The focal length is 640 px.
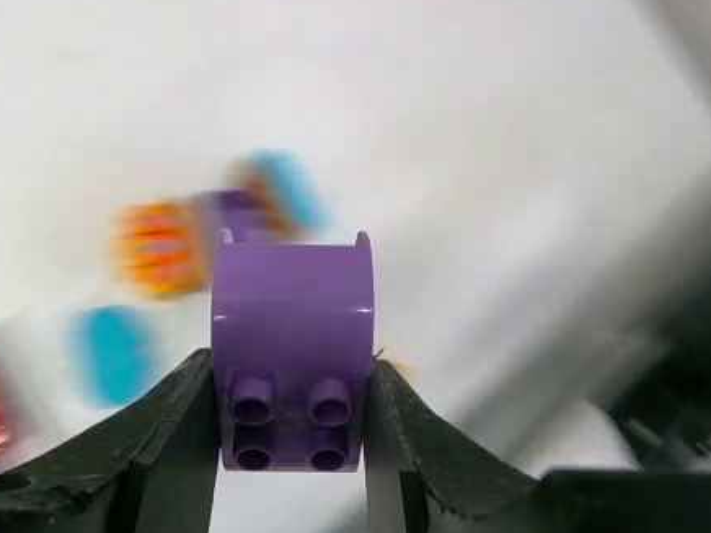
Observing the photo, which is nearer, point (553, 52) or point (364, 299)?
point (364, 299)

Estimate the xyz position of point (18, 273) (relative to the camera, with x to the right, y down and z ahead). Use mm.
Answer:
(-222, 4, 408)

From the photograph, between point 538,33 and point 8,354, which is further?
point 538,33

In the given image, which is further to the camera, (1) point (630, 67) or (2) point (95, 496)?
(1) point (630, 67)

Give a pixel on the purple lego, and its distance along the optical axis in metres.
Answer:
(292, 347), 0.130 metres

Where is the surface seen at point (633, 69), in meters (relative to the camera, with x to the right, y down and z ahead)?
(0.286, -0.203, 0.684)

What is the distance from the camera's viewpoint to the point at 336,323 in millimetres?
129

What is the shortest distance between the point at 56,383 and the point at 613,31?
629 mm

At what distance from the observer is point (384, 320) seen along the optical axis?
0.50 meters

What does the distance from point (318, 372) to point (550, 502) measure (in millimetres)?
98

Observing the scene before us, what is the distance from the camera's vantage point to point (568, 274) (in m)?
0.58

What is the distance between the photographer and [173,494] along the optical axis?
92mm

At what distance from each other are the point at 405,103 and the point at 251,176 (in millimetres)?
173

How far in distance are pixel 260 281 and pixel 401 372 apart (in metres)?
0.38

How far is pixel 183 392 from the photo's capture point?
0.11 metres

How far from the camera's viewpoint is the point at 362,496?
0.46 meters

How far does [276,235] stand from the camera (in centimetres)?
45.5

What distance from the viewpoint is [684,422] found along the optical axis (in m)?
0.56
